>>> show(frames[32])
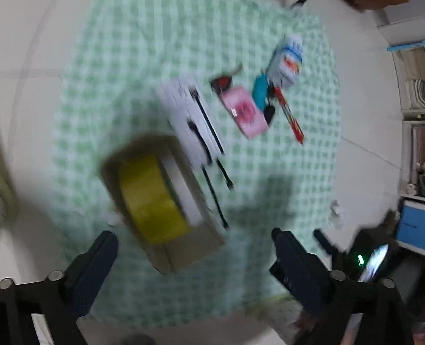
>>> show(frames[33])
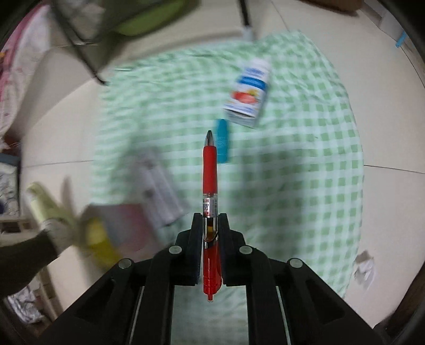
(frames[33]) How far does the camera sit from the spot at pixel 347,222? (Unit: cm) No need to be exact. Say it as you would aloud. nineteen centimetres
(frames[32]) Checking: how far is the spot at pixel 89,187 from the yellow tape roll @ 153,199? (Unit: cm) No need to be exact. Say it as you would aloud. thirteen centimetres
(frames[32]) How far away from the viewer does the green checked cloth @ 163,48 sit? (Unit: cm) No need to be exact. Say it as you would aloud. twenty-six centimetres
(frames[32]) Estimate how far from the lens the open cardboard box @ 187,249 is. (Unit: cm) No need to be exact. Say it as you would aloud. twenty-five centimetres
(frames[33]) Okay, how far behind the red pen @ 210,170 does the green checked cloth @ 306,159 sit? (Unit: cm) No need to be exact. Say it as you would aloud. ten centimetres
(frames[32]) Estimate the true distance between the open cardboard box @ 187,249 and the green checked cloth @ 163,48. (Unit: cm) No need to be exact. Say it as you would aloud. twenty-nine centimetres
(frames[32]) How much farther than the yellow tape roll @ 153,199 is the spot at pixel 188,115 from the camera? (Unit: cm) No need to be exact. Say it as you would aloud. nine centimetres
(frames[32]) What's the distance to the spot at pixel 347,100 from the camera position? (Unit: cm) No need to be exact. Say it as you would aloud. forty-five centimetres
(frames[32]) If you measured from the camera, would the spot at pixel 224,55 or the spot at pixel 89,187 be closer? the spot at pixel 89,187
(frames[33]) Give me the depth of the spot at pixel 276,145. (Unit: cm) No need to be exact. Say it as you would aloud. twenty-three centimetres
